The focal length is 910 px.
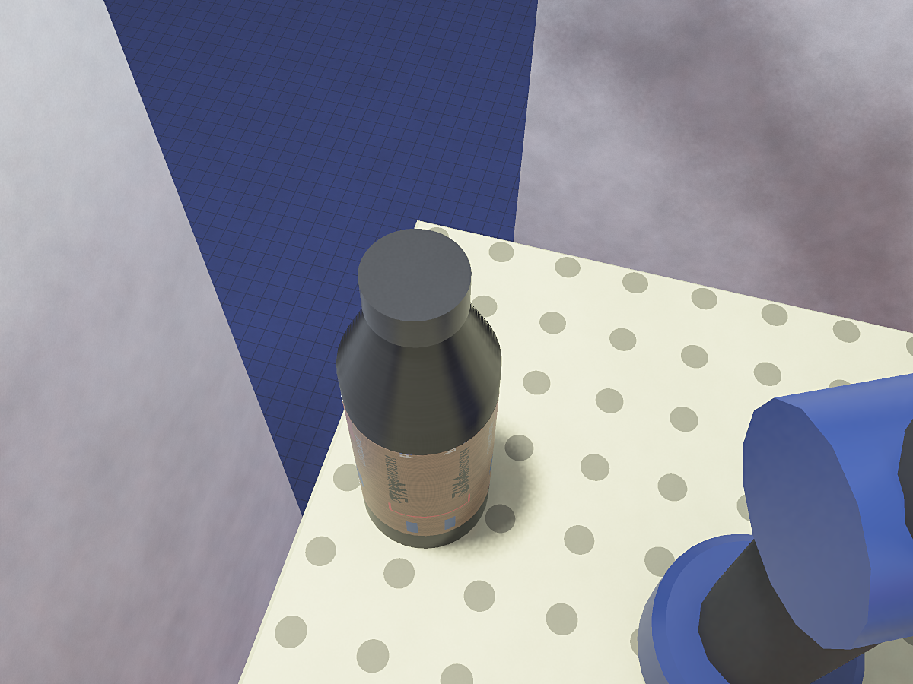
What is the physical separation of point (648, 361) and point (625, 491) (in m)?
0.063

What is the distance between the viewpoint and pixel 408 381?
254 mm

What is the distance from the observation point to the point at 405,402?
25.8 cm

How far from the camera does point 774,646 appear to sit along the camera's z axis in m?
0.253

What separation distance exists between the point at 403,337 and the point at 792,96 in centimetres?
62.7

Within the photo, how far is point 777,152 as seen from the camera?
809mm

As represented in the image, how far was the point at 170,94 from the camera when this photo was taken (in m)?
1.754

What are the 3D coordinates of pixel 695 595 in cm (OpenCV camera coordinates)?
(8.1, 8.6, 31.0)

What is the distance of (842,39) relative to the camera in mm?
699

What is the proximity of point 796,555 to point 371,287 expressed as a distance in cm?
12.0

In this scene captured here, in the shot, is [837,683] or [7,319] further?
[7,319]

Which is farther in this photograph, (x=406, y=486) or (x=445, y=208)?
(x=445, y=208)

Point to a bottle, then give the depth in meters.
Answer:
[420,390], 0.255 meters

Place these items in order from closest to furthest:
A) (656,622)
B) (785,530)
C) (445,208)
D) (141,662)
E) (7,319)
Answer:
1. (785,530)
2. (656,622)
3. (7,319)
4. (141,662)
5. (445,208)

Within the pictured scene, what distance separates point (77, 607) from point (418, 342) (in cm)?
35.4

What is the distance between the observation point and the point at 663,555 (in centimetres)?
35.3

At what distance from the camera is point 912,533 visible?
17.0 cm

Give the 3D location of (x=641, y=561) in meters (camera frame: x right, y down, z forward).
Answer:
(0.071, 0.085, 0.352)
